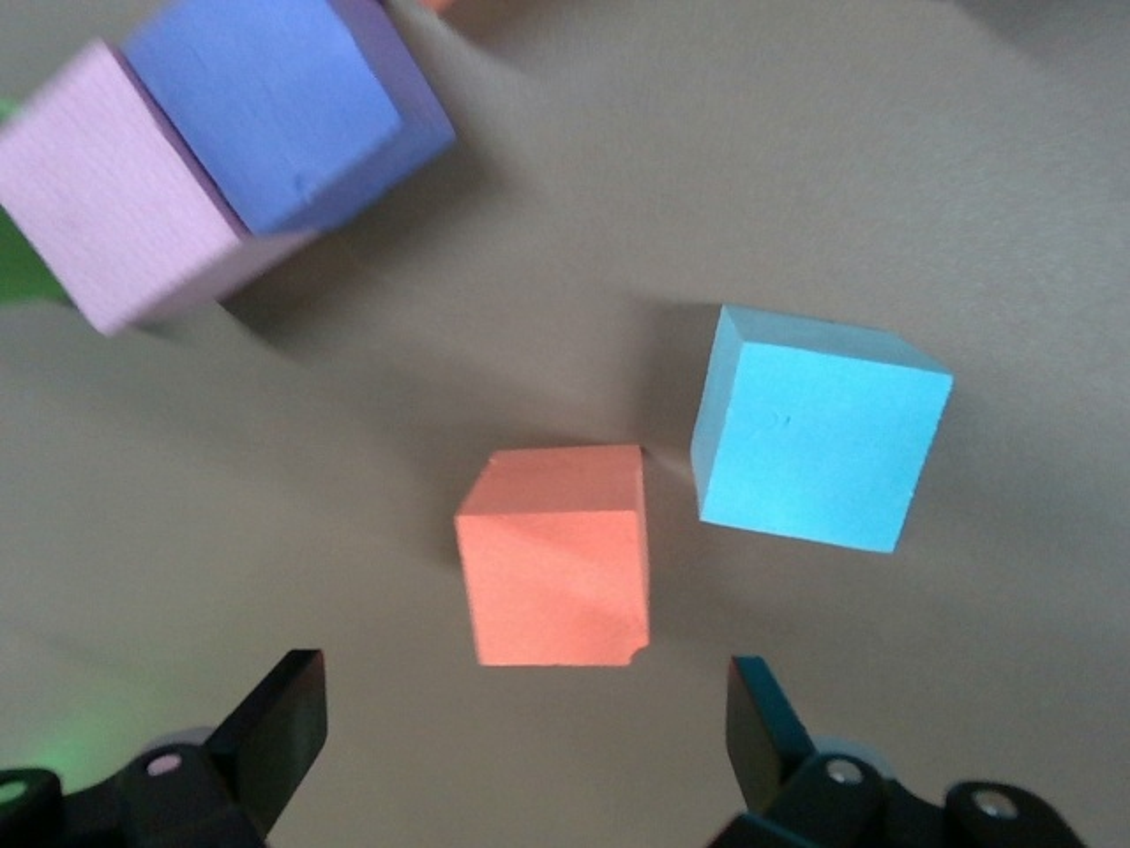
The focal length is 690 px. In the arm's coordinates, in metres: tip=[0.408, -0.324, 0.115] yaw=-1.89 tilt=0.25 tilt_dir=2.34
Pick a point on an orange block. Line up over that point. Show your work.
Orange block: pixel (553, 557)
Going straight down, the gripper lands at: (561, 564)
Error right in the image ≈ -0.003 m
Error up in the image ≈ 0.002 m
Image right, in the arm's axes = (cos(yaw), sin(yaw)) = (cos(-1.89), sin(-1.89)) = (-0.314, -0.949)
Image up, in the arm's axes = (-sin(yaw), cos(yaw)) = (0.949, -0.314)
Move = error right × image right + error up × image up = -0.003 × (-0.314, -0.949) + 0.002 × (0.949, -0.314) = (0.003, 0.002) m
Goal = tip + move = (0.408, -0.324) + (0.003, 0.002) = (0.411, -0.322) m
Distance to move = √(0.003² + 0.002²) = 0.004 m
Already lined up (within 0.02 m)? 0.004 < 0.02, so yes
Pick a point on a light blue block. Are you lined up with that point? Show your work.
Light blue block: pixel (818, 431)
Going straight down, the gripper lands at: (561, 564)
Error right in the image ≈ 0.077 m
Error up in the image ≈ 0.047 m
Image right, in the arm's axes = (cos(yaw), sin(yaw)) = (cos(-1.89), sin(-1.89)) = (-0.314, -0.949)
Image up, in the arm's axes = (-sin(yaw), cos(yaw)) = (0.949, -0.314)
Move = error right × image right + error up × image up = 0.077 × (-0.314, -0.949) + 0.047 × (0.949, -0.314) = (0.020, -0.088) m
Goal = tip + move = (0.408, -0.324) + (0.020, -0.088) = (0.428, -0.412) m
Distance to move = √(0.020² + (-0.088)²) = 0.090 m
Lined up (within 0.02 m)? 0.090 ≥ 0.02, so no
